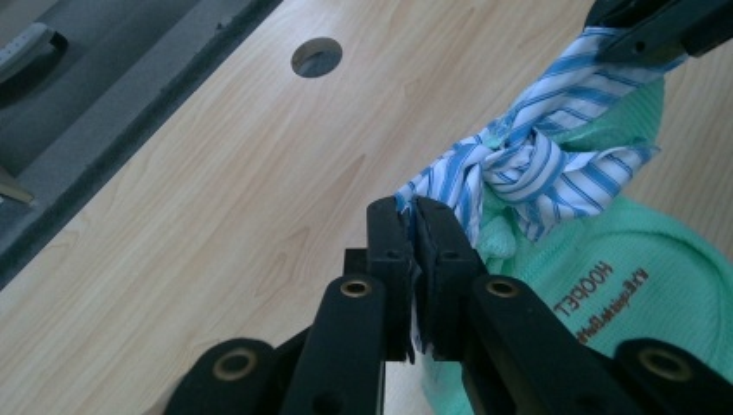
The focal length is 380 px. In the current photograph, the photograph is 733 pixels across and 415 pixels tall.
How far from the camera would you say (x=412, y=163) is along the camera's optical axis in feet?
0.93

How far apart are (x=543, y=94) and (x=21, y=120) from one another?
1603mm

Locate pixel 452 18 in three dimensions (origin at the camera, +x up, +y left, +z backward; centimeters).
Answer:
(17.0, -7.6, -33.4)

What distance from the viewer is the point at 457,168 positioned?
3.72 inches

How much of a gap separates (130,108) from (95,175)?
22.5cm

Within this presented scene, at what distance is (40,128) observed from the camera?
1161 millimetres

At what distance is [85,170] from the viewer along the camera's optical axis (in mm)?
1064

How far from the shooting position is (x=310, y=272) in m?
0.27

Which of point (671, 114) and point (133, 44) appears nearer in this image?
point (671, 114)

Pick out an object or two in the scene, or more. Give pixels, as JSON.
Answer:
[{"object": "striped tie", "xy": [517, 163]}]

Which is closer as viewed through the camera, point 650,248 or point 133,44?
point 650,248

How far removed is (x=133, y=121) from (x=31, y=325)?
3.239ft

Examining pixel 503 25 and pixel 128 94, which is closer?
pixel 503 25

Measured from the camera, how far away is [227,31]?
1186mm

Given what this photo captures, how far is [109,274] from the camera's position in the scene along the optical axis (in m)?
0.29

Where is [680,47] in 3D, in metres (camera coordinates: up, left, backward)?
(0.047, -0.093, -0.110)

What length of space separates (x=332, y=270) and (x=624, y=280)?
0.600ft

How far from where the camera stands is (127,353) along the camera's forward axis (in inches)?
10.45
